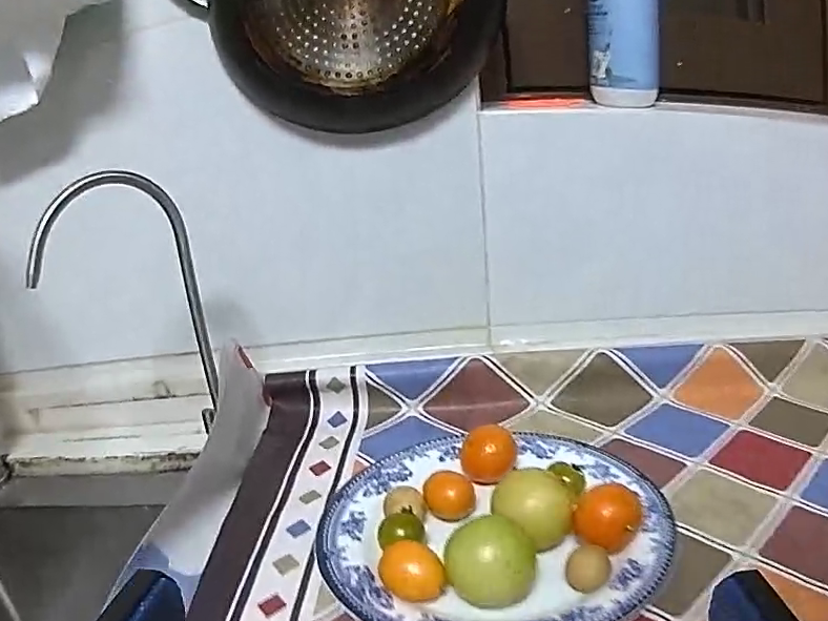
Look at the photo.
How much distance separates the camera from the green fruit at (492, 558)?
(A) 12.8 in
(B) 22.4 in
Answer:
(A) 12.8 in
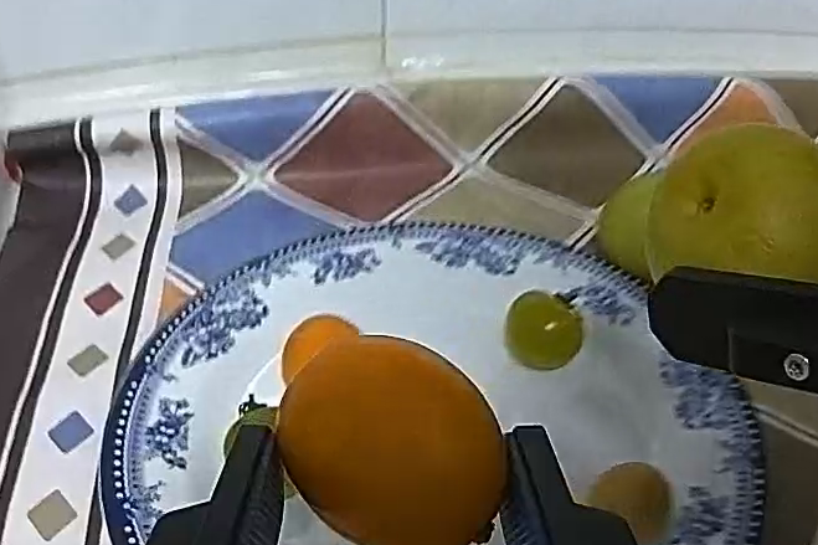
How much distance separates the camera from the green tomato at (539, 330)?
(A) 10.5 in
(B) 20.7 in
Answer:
(A) 10.5 in
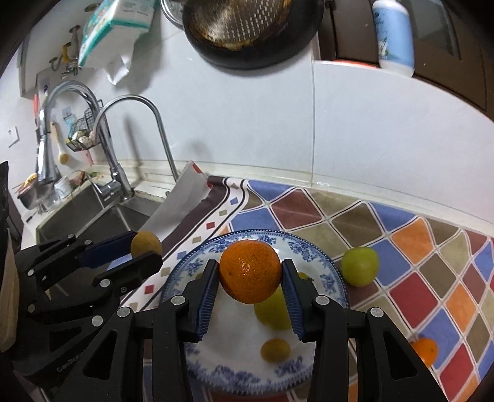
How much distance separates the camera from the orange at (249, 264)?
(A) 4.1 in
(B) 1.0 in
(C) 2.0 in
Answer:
(A) 4.1 in
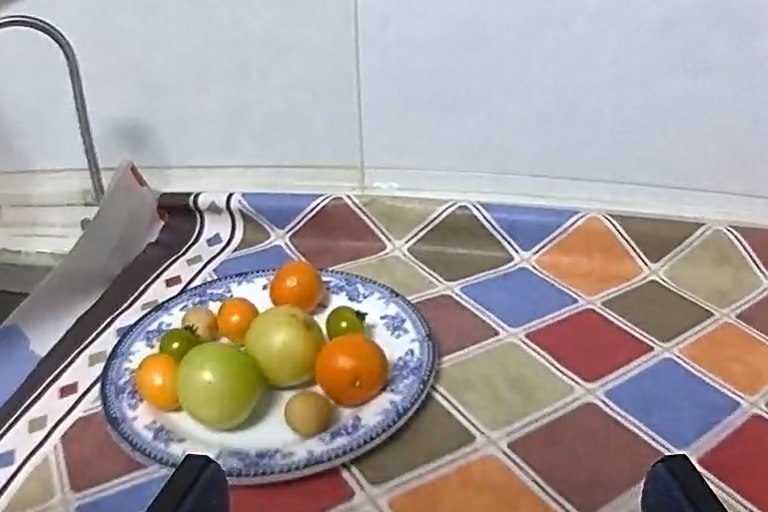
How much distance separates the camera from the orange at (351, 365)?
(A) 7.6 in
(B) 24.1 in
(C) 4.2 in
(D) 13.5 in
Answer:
(D) 13.5 in
